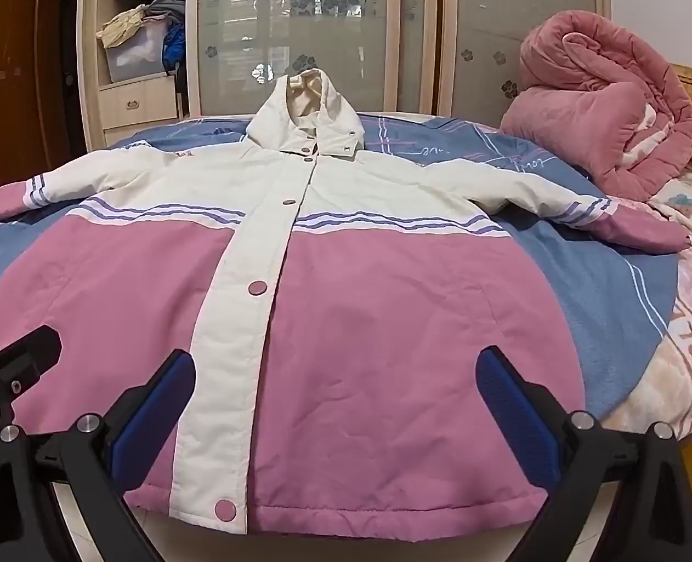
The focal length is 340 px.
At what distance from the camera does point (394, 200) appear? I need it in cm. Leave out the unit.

41.1

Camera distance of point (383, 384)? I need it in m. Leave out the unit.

0.208

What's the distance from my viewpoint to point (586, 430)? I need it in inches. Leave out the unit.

2.3

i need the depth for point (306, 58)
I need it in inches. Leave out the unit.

42.4

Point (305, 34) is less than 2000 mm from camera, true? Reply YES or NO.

YES

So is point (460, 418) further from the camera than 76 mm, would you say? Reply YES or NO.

YES

